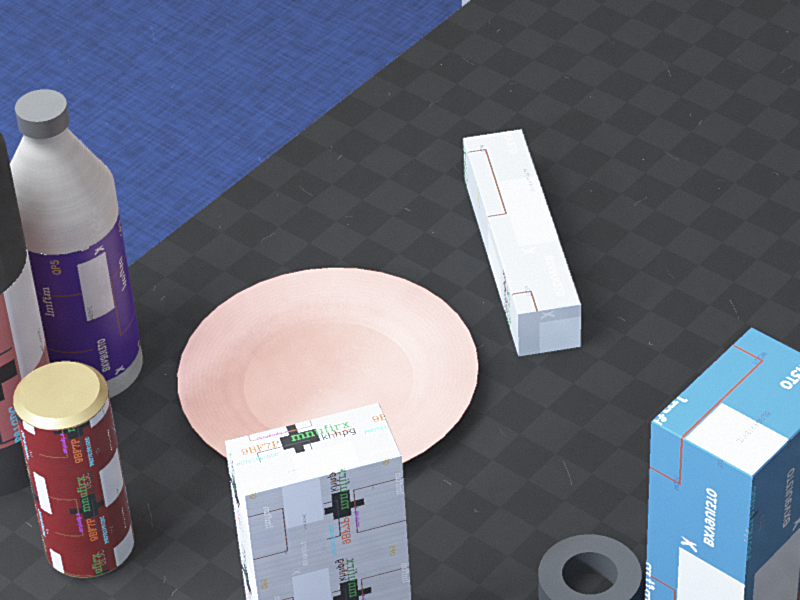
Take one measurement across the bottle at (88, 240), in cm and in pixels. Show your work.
Actual span ≈ 5.9 cm
Endpoints: (28, 252), (122, 234)
Apparent span = √((122 - 28)² + (252 - 234)²) = 96 px
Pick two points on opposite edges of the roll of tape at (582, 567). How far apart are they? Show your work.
Actual span ≈ 5.7 cm
Endpoints: (539, 567), (639, 567)
Apparent span = 639 - 539 = 100 px
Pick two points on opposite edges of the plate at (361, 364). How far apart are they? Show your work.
Actual span ≈ 18.8 cm
Endpoints: (181, 358), (477, 368)
Apparent span = √((477 - 181)² + (368 - 358)²) = 296 px
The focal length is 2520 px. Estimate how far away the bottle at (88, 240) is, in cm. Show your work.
Distance = focal length × actual span / apparent span = 2520 × 5.9 / 96 = 154.9 cm
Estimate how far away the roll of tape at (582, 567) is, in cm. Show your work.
Distance = focal length × actual span / apparent span = 2520 × 5.7 / 100 = 143.6 cm
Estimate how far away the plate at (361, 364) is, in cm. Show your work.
Distance = focal length × actual span / apparent span = 2520 × 18.8 / 296 = 160.1 cm
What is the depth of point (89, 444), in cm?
140.5
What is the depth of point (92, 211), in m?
1.49
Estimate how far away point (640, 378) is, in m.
1.58
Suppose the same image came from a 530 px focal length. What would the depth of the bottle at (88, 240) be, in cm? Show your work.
Distance = focal length × actual span / apparent span = 530 × 5.9 / 96 = 32.6 cm
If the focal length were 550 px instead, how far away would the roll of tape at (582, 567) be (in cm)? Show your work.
Distance = focal length × actual span / apparent span = 550 × 5.7 / 100 = 31.4 cm
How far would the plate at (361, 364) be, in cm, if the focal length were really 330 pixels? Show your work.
Distance = focal length × actual span / apparent span = 330 × 18.8 / 296 = 21.0 cm
